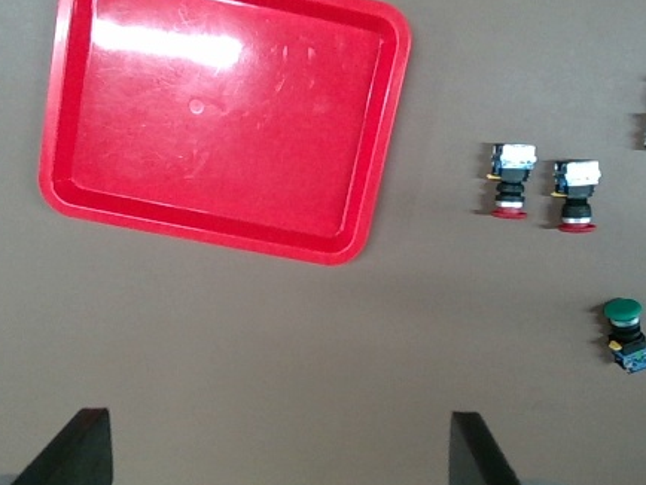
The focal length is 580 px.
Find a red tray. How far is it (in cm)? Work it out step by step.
Position in the image: (226, 101)
Edges: (51, 71), (391, 137)
Size in the image = √((391 − 51)² + (137 − 71)²) = 346 px
Actual size ≈ 33.5 cm
Distance = focal length × actual size / size in the image = 580 × 33.5 / 346 = 56.2 cm
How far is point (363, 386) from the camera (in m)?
0.663
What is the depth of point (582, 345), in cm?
67.0
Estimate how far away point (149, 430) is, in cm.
65.9
